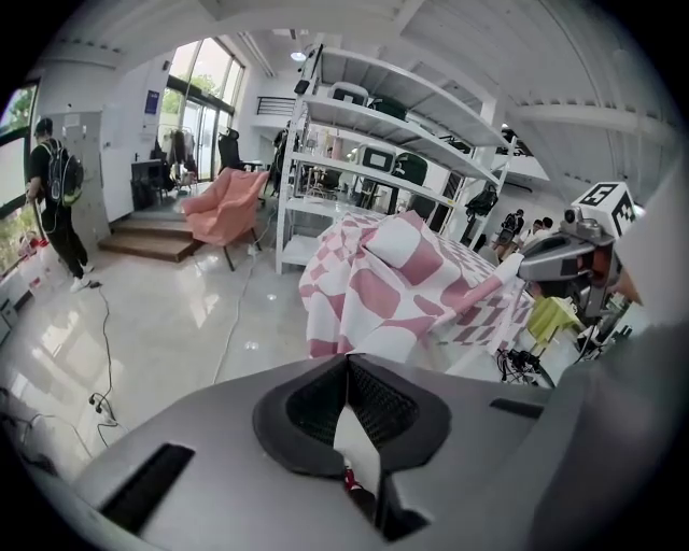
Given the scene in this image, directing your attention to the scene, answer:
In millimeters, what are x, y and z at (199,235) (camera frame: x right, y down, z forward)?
(-1354, -363, 1177)

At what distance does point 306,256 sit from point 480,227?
1861mm

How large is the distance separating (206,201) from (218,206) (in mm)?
153

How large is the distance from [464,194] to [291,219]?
2.15 m

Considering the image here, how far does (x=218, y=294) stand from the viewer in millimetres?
1070

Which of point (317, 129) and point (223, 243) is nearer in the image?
point (317, 129)

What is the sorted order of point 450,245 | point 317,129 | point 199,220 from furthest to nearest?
point 199,220, point 317,129, point 450,245

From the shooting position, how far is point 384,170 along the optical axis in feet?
3.78

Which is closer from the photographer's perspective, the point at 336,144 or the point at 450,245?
the point at 450,245

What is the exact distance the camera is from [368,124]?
1.09 metres

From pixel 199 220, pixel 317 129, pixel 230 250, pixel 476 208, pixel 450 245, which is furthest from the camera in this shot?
pixel 230 250

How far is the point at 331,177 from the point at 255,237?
384.3cm

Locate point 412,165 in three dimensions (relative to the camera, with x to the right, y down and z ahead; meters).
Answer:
(0.555, -0.913, 1.150)

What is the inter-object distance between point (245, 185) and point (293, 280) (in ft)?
3.76

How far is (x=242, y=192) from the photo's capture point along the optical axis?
143.5 centimetres

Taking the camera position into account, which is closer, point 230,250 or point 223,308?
point 223,308

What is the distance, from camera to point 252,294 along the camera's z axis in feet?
3.84

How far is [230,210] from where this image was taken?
113.1 centimetres

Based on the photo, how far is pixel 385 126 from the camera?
1037mm

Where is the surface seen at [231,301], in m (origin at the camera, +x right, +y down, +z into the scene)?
(-0.852, 0.206, 1.057)

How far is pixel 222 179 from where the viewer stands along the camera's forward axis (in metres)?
1.36

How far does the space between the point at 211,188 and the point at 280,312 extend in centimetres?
152.3

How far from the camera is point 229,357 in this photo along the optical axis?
73.9 cm
